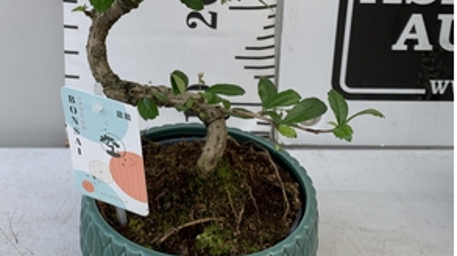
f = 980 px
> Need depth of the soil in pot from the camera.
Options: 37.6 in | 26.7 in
26.7 in
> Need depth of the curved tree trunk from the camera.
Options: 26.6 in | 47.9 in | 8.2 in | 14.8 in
26.6 in
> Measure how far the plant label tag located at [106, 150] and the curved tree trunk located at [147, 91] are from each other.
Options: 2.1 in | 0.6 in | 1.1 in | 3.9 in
2.1 in
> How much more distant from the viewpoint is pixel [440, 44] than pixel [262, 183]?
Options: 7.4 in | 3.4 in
7.4 in
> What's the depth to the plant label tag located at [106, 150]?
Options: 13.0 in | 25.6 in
25.6 in
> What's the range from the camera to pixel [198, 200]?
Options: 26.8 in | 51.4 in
26.8 in
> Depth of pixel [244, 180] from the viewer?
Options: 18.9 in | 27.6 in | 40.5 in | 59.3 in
27.6 in
